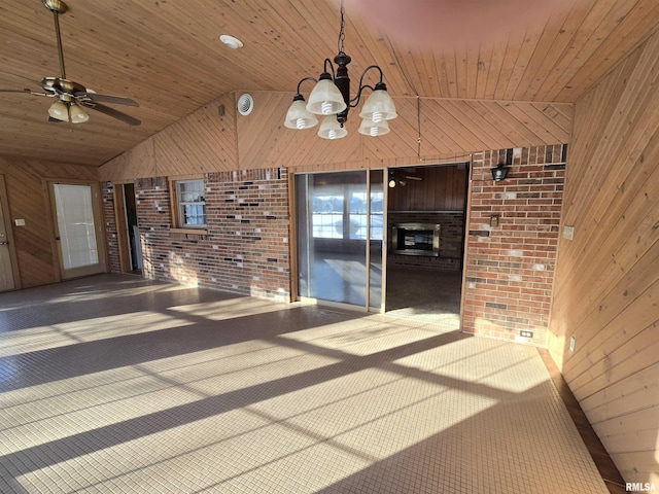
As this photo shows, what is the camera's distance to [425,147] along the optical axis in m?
3.55

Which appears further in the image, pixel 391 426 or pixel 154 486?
pixel 391 426

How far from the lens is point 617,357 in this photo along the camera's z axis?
1860mm

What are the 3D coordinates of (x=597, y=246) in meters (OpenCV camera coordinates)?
(1.99, 0.00, 2.23)

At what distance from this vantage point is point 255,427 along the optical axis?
82.0 inches

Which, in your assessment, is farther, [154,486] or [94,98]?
[94,98]

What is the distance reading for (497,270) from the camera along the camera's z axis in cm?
336

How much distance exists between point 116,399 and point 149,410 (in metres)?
0.37

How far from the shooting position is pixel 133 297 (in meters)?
5.14

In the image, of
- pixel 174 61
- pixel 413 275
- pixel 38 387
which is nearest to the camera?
pixel 38 387

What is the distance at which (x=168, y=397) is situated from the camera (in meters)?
2.42

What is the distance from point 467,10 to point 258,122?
11.6ft

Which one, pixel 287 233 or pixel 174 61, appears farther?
pixel 287 233

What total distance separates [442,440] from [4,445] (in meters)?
2.82

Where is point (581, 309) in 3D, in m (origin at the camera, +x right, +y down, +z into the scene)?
(2.04, 0.50, 2.43)

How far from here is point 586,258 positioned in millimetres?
2398

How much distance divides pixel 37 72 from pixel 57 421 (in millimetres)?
3790

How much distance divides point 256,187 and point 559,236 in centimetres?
404

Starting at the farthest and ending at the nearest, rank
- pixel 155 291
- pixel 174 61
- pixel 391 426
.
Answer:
pixel 155 291 → pixel 174 61 → pixel 391 426

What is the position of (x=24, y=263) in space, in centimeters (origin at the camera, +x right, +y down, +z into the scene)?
(-585, 33, 574)

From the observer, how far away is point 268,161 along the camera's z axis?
4660 mm

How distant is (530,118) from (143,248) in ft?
23.1

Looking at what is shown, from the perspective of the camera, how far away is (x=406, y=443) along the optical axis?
1929mm
